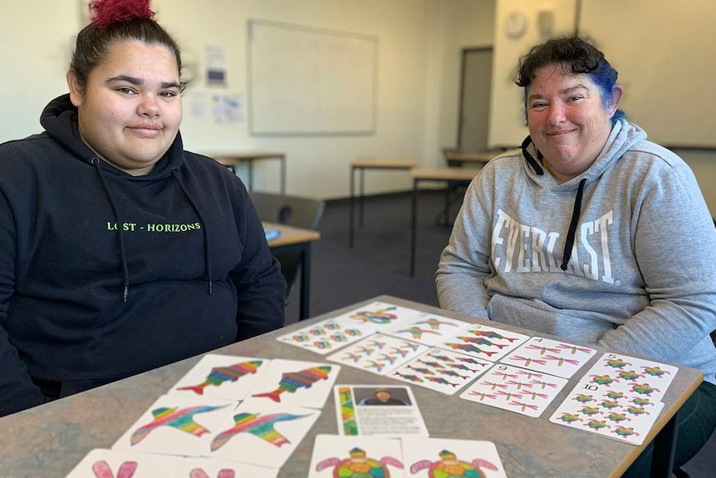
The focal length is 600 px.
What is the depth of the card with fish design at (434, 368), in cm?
99.8
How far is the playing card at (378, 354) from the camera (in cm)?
106.1
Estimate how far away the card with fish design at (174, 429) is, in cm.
78.6
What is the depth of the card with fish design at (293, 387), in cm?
92.6
